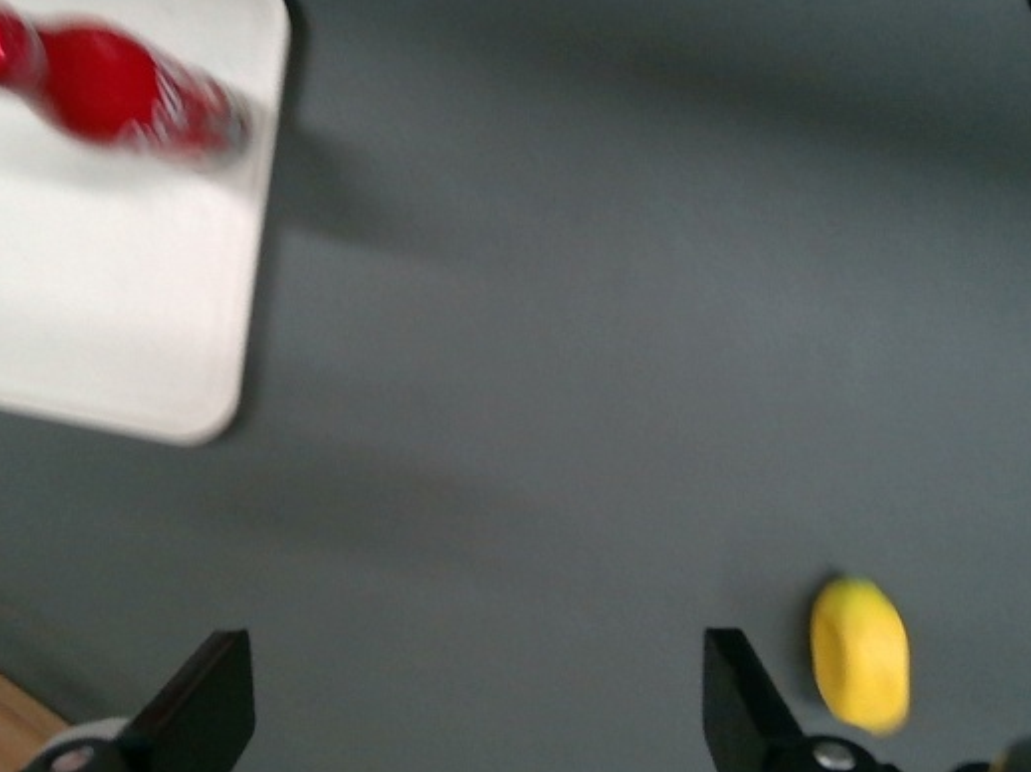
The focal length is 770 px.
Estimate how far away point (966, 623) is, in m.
0.461
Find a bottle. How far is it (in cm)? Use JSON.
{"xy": [94, 80], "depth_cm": 29.0}
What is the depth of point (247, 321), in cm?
43.7
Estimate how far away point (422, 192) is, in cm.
42.5
